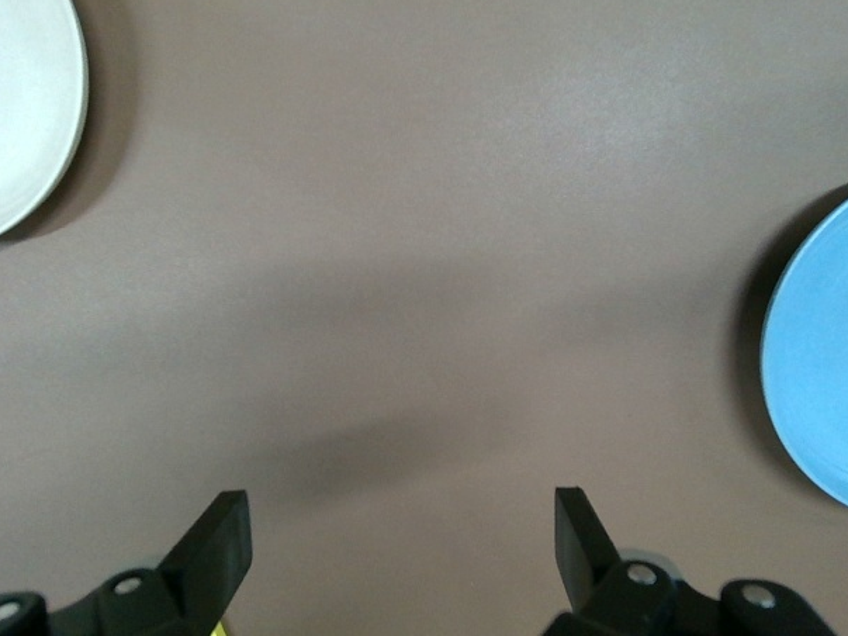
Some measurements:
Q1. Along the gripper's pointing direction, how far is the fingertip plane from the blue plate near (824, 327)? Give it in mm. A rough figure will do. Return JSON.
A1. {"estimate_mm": 134}

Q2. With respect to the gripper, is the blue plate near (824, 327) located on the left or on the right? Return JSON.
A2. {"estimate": "right"}

